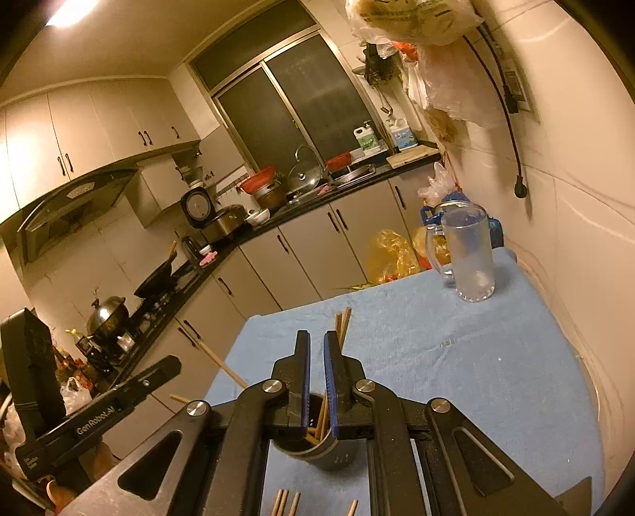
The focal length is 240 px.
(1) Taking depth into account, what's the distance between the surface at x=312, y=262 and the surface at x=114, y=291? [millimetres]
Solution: 1341 mm
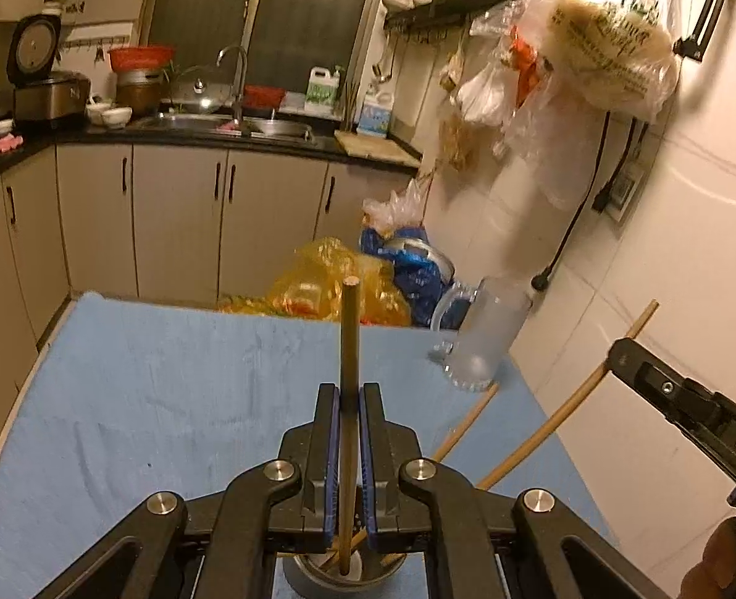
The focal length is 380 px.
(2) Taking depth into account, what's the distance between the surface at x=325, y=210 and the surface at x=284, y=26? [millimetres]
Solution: 1002 mm
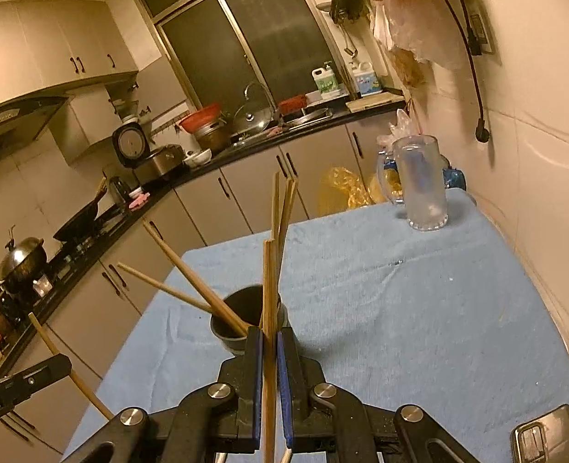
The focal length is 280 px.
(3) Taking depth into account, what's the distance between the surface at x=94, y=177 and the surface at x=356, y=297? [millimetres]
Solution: 1922 mm
